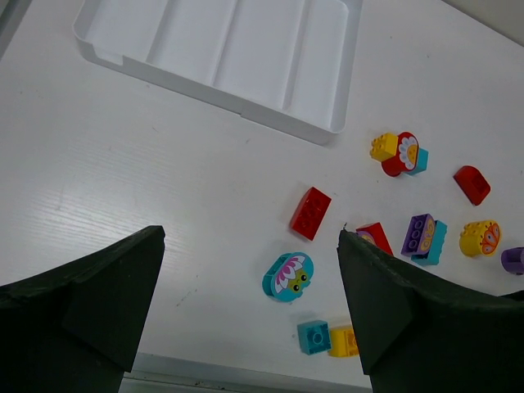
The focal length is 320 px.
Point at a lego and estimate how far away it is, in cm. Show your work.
Position in the image: (312, 209)
Opposite edges: (300, 234), (321, 191)
Size in pixels = sqrt((321 - 300)^2 + (234 - 191)^2) = 48 px
Actual size: about 6.3 cm
Distance from the camera = focal length * actual size / size in pixels = 320 * 6.3 / 48 = 42.0 cm
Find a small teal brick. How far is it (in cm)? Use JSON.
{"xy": [431, 258], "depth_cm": 44.4}
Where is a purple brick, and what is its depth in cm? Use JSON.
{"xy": [421, 231], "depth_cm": 46.1}
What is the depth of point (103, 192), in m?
0.354
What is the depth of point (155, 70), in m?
0.371
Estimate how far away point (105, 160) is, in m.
0.361
